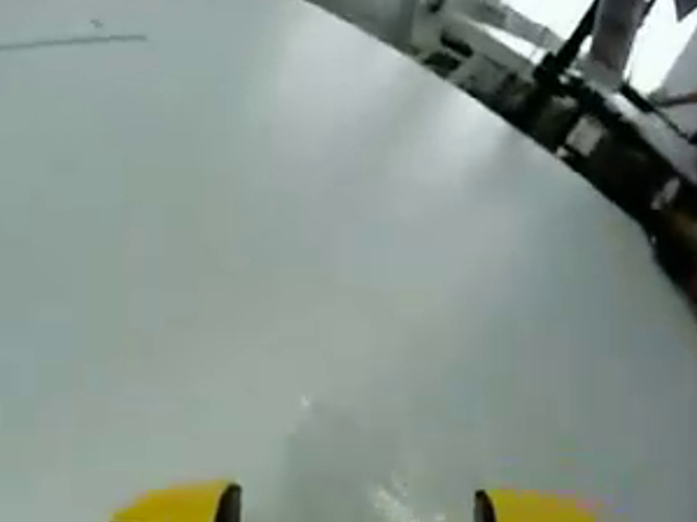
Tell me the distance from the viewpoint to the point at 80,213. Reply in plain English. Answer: The picture puts the point at 80,213 at a depth of 206 millimeters.
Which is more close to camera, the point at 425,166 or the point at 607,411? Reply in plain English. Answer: The nearer to the camera, of the point at 425,166 and the point at 607,411, is the point at 607,411.
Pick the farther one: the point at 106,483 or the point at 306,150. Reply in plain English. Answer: In terms of distance to the camera, between the point at 106,483 and the point at 306,150 the larger belongs to the point at 306,150.
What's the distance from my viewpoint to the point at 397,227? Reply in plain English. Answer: The picture puts the point at 397,227 at a depth of 311 millimeters.
